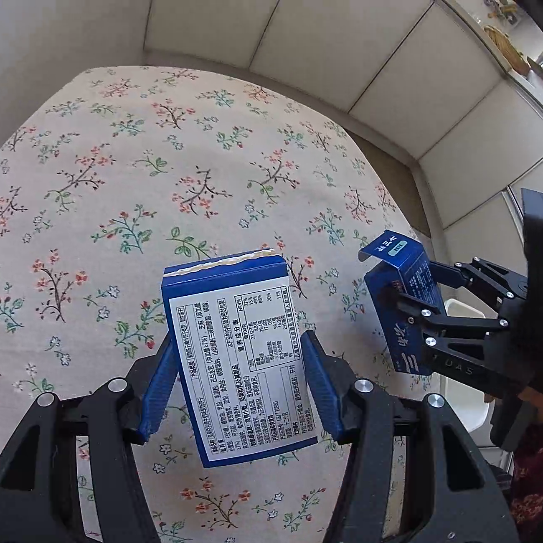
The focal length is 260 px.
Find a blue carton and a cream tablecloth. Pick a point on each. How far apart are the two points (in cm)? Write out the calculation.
Blue carton: at (239, 359), depth ~ 10.3 cm
Cream tablecloth: at (97, 188), depth ~ 20.0 cm
Gap across the image ~ 17.4 cm
Depth gap = 20.0 - 10.3 = 9.7 cm
Distance = sqrt(gap across the image**2 + depth gap**2) = sqrt(17.4**2 + 9.7**2) = 19.9 cm
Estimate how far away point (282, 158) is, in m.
0.277
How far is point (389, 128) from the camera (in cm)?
78.4
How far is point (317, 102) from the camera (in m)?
0.790
